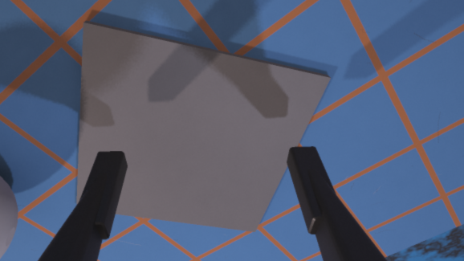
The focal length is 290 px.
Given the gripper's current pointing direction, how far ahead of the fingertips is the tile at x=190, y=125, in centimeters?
1.9 centimeters
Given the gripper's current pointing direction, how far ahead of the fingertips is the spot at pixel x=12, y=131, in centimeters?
1.9 centimeters
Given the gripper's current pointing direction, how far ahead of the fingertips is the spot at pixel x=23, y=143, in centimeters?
1.9 centimeters
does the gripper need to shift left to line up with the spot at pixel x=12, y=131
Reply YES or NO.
YES
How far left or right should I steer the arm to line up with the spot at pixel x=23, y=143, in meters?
Left 0.084 meters
